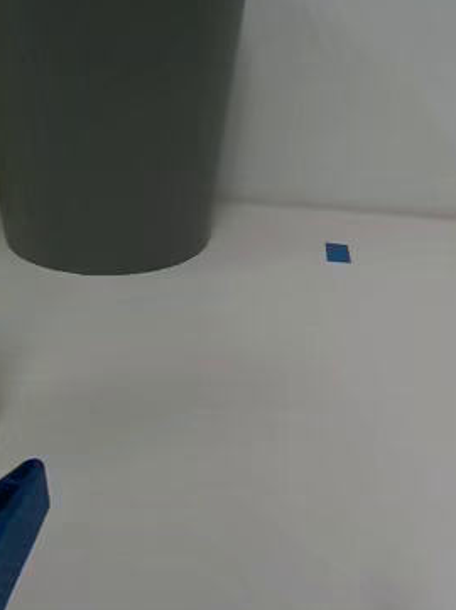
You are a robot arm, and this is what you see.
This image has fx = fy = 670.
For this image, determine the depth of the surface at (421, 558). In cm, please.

roughly 25.9 cm

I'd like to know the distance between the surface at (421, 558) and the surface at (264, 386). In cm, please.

roughly 12.8 cm

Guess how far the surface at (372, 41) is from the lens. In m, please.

roughly 0.553 m

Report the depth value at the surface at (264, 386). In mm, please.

roughly 360 mm

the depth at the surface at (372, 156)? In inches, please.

roughly 23.8 in

